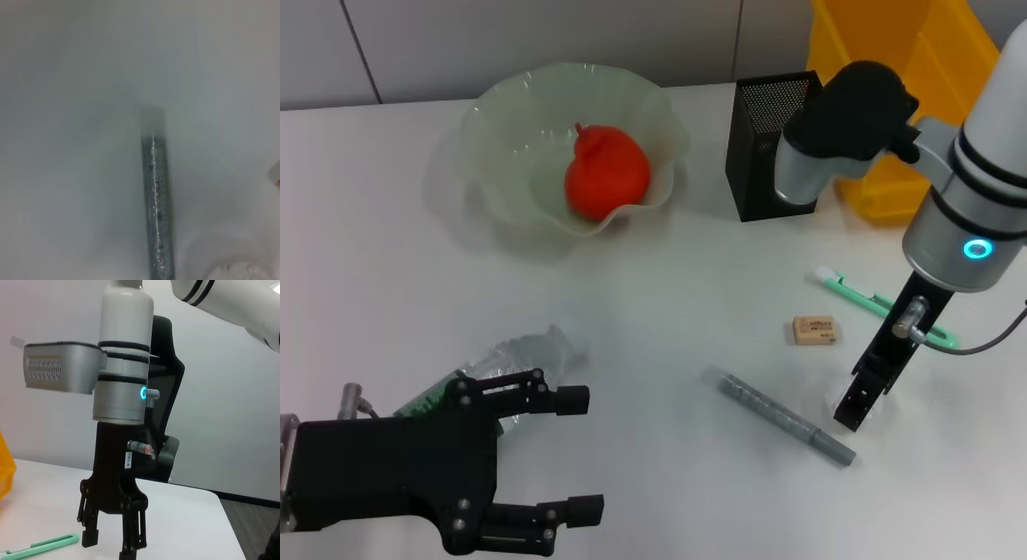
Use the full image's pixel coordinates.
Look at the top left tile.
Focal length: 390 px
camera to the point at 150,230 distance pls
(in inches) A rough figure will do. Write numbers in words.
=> Nine inches
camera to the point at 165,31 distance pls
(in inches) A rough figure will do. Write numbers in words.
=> Nine inches
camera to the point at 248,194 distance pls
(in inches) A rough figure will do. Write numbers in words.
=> Nine inches
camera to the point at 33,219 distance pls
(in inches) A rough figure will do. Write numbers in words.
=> Nine inches
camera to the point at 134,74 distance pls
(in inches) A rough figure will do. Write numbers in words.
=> Nine inches
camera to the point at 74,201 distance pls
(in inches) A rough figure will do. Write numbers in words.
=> Nine inches
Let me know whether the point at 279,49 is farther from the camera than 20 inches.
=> Nope
